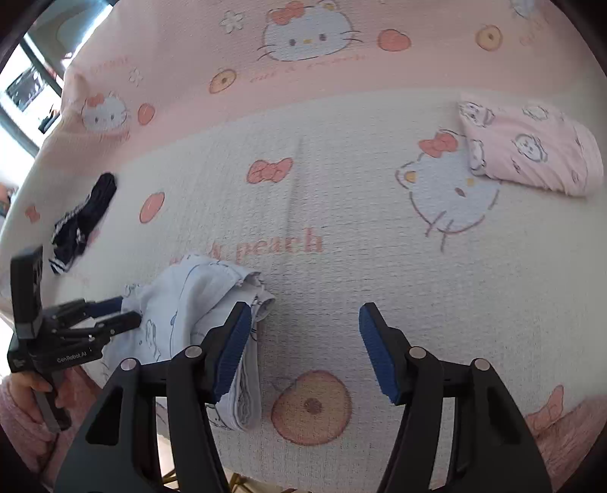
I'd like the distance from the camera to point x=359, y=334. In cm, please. 15.6
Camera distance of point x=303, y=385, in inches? 6.0
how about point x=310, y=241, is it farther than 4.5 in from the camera yes
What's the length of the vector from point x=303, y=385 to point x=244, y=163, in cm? 24.6
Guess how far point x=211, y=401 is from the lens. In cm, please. 6.1
